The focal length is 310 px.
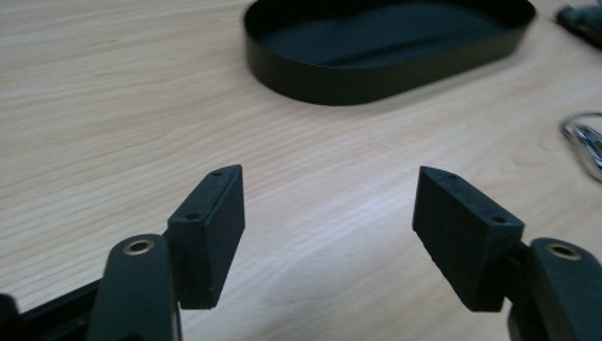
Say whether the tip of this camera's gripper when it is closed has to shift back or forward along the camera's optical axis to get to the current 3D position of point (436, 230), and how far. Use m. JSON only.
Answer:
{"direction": "back", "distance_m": 0.024}

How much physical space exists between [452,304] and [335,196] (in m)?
0.075

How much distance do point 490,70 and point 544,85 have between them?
0.043m

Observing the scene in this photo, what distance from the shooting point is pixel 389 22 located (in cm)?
32.9

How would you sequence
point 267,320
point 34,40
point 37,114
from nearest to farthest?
point 267,320
point 37,114
point 34,40

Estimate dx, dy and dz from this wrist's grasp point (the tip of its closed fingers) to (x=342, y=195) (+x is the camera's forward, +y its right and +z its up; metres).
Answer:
(0.060, 0.014, -0.006)

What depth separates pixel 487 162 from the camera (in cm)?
19.4

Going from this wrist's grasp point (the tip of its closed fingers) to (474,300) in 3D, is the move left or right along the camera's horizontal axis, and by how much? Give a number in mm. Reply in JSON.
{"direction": "right", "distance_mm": 32}

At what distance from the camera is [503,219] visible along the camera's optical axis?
0.226 feet

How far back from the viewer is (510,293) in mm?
68

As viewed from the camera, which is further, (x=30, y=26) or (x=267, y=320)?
(x=30, y=26)

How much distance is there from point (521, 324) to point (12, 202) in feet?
0.730

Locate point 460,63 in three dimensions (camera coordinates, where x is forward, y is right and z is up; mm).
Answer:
(254, 132, 89)

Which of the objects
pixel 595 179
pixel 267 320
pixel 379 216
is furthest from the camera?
pixel 595 179

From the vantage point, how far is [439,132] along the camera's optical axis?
0.212 m

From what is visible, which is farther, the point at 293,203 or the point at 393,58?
the point at 393,58

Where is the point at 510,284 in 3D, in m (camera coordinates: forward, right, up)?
(0.068, 0.046, -0.025)

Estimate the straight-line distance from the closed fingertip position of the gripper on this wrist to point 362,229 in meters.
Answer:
0.055

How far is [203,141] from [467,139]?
0.577 feet

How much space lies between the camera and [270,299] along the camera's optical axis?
0.134 metres

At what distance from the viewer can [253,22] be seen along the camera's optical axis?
0.275 m

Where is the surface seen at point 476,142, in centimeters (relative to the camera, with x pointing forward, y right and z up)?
(20.7, 11.8, 1.9)

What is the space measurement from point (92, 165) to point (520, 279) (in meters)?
0.207

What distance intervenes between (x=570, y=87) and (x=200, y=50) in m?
0.320

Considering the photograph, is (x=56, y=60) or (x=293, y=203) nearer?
(x=293, y=203)

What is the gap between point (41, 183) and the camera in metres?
0.171

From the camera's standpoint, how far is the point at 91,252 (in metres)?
0.145
